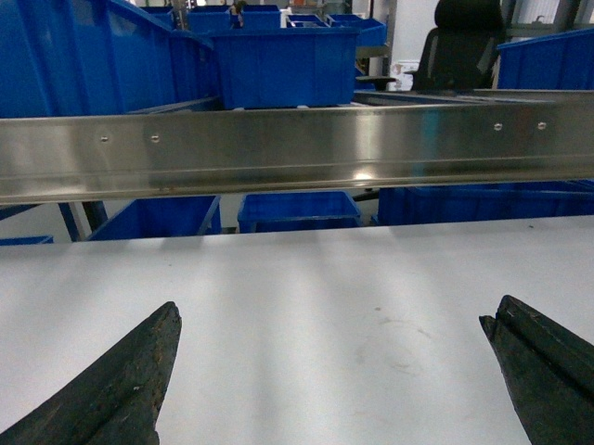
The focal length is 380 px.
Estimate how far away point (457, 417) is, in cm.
29.5
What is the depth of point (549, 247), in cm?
50.7
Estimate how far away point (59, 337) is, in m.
0.374
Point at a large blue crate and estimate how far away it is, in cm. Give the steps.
Position in the image: (279, 82)
Opposite edges: (219, 69), (353, 65)
Size in the image = √((353 - 219)² + (69 - 65)²) = 134 px
Actual size ≈ 30.6 cm
Depth = focal length · actual size / size in the image = 380 · 30.6 / 134 = 86.8 cm
